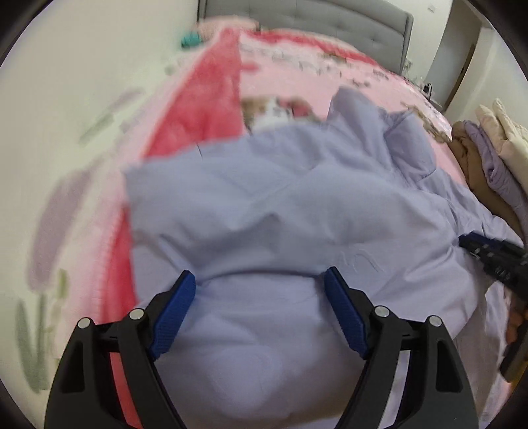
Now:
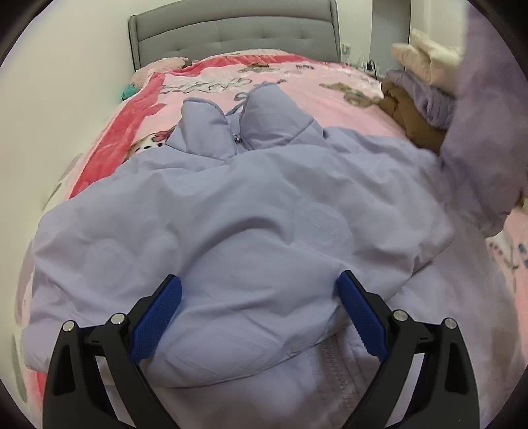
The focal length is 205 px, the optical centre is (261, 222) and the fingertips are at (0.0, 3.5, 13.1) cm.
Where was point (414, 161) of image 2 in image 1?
[479, 216]
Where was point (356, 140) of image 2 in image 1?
[449, 186]
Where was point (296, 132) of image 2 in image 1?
[431, 170]
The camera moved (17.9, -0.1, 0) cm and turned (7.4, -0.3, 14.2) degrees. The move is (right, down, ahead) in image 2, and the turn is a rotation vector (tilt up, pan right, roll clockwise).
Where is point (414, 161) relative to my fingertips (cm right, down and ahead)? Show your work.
Same point in image 1: (479, 216)
Lens distortion: too large to triangulate
Depth ≈ 20.0 cm
Right of the camera ≈ 19.8 cm
Down from the camera ≈ -7.8 cm
From the fingertips = (right, down, depth) − fingertips = (19.8, -7.8, 20.0) − (0.0, 3.5, 13.1) = (19.8, -11.3, 6.9) cm
Would the fingertips close on that exact spot? no
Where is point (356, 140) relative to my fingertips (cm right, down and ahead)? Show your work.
Same point in image 1: (449, 186)
Lens distortion: too large to triangulate
Depth ≈ 23.5 cm
Right of the camera ≈ 12.7 cm
Down from the camera ≈ -10.8 cm
From the fingertips = (right, down, depth) − fingertips = (12.7, -10.8, 23.5) − (0.0, 3.5, 13.1) = (12.7, -14.3, 10.4) cm
Would the fingertips close on that exact spot? no
